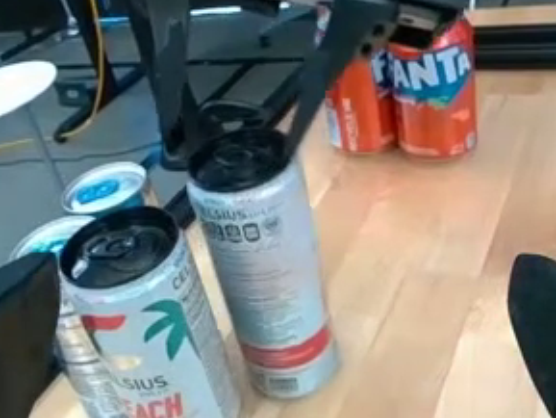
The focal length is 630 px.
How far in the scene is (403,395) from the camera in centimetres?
37.5

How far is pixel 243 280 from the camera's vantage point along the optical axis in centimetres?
32.6

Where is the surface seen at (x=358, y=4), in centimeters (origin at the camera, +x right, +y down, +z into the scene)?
(3.5, -9.1, 27.8)

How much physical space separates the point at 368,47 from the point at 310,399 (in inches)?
8.32

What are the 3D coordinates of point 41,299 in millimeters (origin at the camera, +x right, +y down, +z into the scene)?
(-37, 14, 96)

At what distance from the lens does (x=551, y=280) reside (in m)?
0.10

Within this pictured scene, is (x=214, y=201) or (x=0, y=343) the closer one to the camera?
(x=0, y=343)

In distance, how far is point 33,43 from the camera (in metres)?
4.65

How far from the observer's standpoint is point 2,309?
8.2 centimetres

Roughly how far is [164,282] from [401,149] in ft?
1.26

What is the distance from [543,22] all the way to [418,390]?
552 millimetres

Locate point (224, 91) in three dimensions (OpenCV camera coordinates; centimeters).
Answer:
(-29.2, -62.4, 326.5)

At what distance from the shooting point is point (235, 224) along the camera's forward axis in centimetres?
30.5

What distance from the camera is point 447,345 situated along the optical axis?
39.8 centimetres

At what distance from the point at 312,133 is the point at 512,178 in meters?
0.20

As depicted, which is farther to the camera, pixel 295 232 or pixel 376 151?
pixel 376 151

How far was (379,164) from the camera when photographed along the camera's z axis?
582mm

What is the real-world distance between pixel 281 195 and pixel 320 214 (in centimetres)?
23.8

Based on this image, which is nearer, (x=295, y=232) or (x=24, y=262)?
(x=24, y=262)

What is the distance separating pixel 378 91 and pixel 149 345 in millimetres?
366

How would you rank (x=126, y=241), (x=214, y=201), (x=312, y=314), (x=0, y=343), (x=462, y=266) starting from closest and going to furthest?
(x=0, y=343)
(x=126, y=241)
(x=214, y=201)
(x=312, y=314)
(x=462, y=266)

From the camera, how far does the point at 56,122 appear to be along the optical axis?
3403 mm

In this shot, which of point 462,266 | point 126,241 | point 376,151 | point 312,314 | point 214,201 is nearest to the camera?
point 126,241
